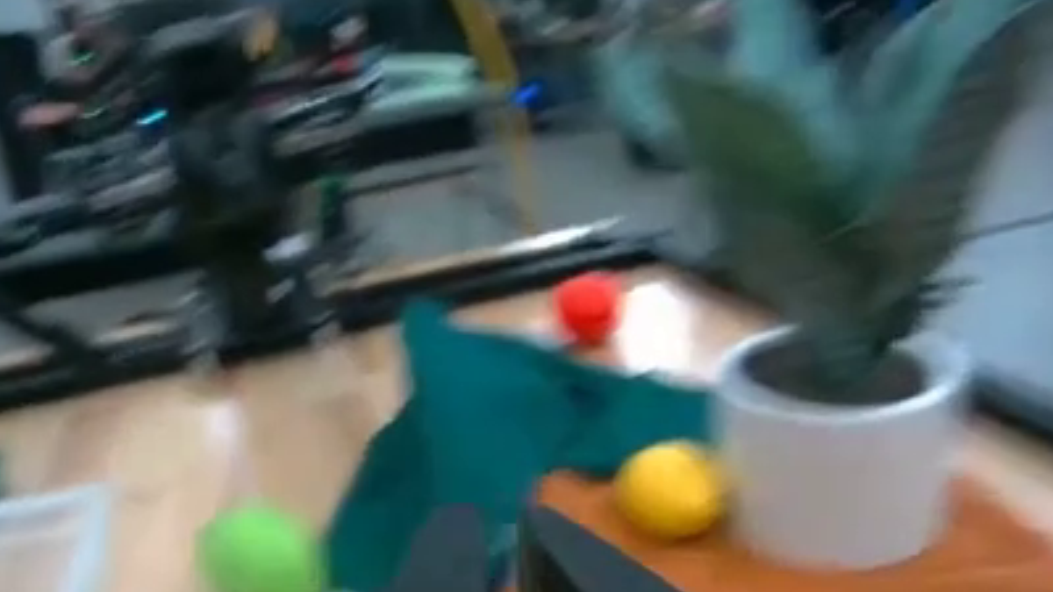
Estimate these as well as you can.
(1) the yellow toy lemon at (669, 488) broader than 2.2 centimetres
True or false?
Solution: true
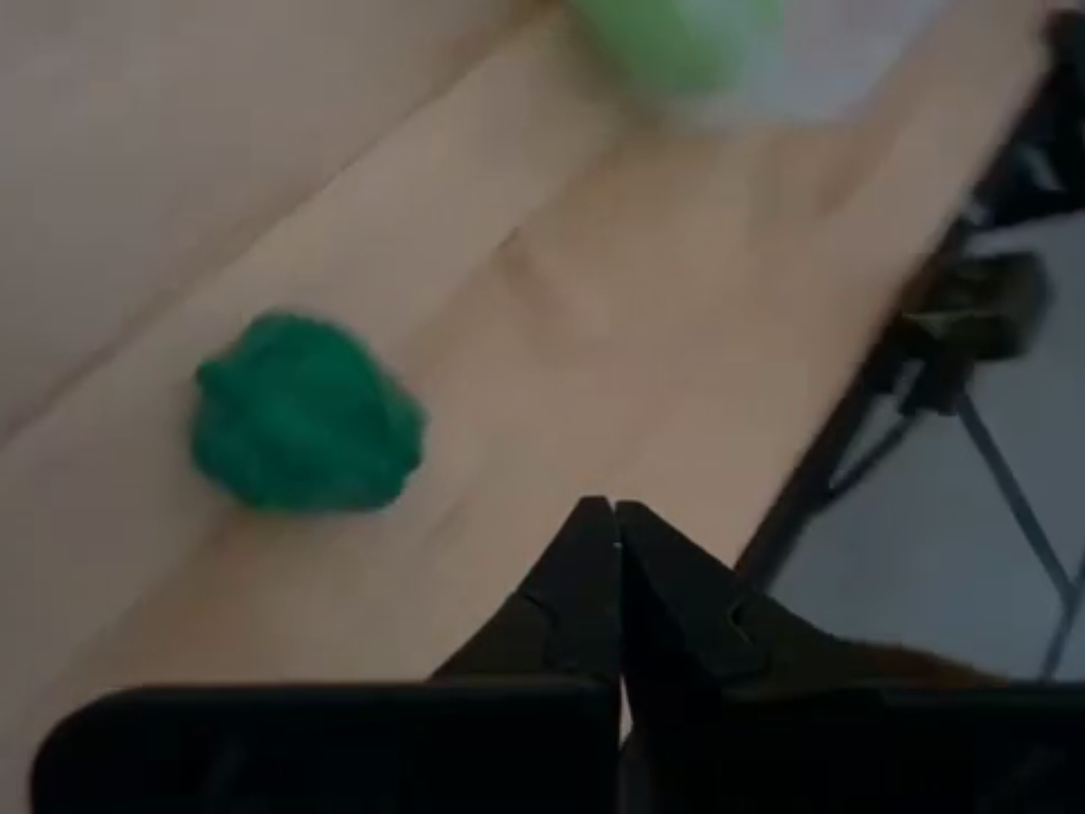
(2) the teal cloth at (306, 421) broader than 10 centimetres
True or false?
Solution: false
